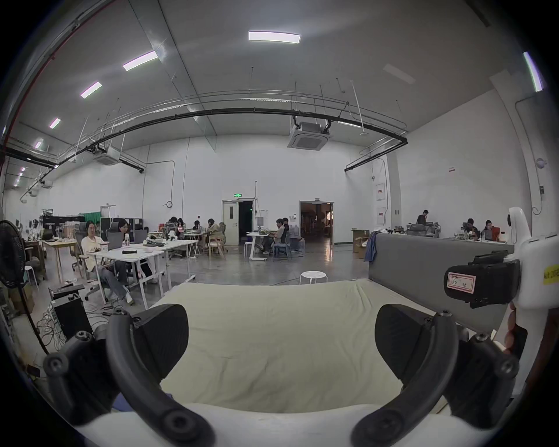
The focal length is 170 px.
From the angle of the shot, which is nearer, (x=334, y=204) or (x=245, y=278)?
(x=245, y=278)

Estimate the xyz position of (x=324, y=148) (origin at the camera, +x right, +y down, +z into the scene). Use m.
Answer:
(2.224, -3.752, 7.552)

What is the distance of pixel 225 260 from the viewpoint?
4.543 metres

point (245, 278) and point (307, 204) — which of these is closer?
point (245, 278)

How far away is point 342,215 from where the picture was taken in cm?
767.4

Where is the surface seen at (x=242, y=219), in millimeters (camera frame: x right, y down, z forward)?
(-1669, -212, 7269)

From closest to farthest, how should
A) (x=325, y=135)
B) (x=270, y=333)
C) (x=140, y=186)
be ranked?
(x=270, y=333), (x=325, y=135), (x=140, y=186)

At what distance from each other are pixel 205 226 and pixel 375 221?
8314mm

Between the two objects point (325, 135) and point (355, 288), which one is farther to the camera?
point (325, 135)

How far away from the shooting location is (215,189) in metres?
7.022

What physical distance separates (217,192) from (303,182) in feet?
12.920

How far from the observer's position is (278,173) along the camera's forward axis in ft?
24.045

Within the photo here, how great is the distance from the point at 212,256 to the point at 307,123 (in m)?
4.810

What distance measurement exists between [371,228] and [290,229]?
4363mm

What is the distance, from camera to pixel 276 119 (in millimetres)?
5963

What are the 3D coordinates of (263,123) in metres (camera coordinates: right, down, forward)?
(-0.692, -4.292, 6.237)

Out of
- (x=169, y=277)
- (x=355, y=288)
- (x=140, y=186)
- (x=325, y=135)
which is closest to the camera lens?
(x=355, y=288)

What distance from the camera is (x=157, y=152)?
662.5 centimetres

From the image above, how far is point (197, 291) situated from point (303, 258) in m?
4.111

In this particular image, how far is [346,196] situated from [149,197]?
986.4cm

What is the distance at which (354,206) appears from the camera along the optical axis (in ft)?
25.306

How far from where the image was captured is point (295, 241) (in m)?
6.285

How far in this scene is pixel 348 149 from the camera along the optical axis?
7.670 meters
